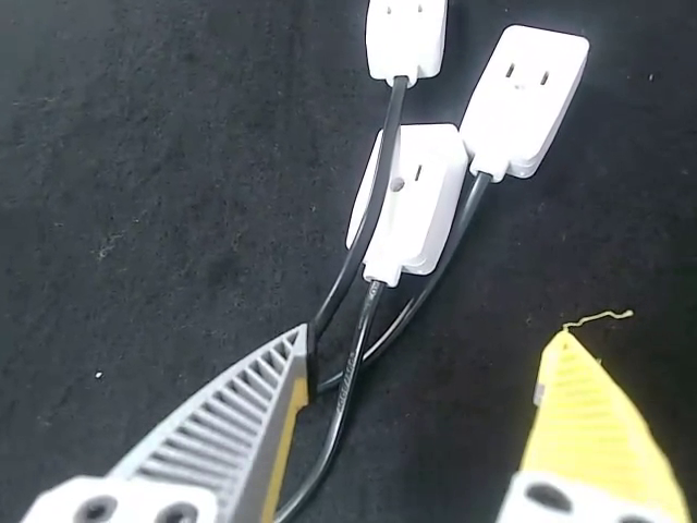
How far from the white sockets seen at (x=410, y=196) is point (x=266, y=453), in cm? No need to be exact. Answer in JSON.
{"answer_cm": 9}
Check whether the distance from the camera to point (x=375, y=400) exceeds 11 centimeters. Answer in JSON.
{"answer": true}
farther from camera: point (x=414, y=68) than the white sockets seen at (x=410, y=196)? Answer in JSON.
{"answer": true}
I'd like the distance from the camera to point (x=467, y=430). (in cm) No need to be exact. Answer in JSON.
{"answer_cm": 15}
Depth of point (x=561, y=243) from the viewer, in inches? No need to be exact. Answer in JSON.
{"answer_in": 6}
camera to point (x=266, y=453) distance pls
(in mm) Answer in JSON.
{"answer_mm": 92}
